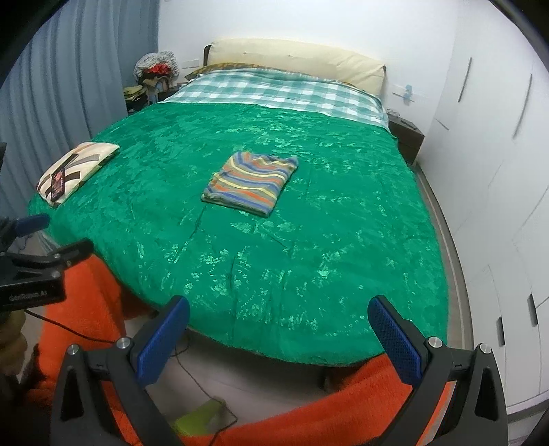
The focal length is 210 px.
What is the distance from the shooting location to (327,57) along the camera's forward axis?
131.3cm

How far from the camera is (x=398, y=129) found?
145.1 cm

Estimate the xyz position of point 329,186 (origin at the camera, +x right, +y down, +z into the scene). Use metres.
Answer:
(0.159, -0.146, 0.616)

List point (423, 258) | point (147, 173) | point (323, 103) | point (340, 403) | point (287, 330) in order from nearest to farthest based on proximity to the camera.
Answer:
point (340, 403), point (287, 330), point (423, 258), point (147, 173), point (323, 103)

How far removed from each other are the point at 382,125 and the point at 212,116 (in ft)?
3.522

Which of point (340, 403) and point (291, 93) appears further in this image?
point (291, 93)

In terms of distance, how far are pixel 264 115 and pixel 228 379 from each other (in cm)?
126.7

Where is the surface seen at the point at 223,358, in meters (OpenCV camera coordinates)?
(-0.205, 0.468, 0.685)

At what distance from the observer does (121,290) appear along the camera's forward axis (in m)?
0.389

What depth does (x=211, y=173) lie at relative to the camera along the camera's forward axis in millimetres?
614

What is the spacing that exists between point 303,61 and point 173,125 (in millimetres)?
1300

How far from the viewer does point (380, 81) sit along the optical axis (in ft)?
4.401

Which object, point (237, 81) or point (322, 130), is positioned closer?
point (322, 130)

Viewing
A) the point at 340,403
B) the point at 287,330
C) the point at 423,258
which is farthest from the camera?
the point at 423,258

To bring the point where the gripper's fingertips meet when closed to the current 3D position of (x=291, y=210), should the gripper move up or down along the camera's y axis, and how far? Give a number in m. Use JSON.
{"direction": "up", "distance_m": 0.097}

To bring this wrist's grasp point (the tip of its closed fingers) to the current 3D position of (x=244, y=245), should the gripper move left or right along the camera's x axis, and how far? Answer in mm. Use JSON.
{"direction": "left", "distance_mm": 72}

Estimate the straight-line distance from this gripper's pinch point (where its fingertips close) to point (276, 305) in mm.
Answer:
256

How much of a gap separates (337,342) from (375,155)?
770 millimetres

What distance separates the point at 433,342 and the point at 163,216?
55.6cm

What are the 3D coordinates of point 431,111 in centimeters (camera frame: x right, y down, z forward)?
(158.5, -126.3, 145.5)

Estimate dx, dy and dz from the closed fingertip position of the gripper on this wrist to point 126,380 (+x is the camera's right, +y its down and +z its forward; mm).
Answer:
(-54, 15, -83)

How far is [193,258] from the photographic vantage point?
0.415m

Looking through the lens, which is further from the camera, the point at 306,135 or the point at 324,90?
the point at 324,90

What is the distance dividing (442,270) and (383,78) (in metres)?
1.830

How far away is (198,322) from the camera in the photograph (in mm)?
360

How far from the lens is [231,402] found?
1.874 ft

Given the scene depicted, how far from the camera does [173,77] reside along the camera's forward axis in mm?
1823
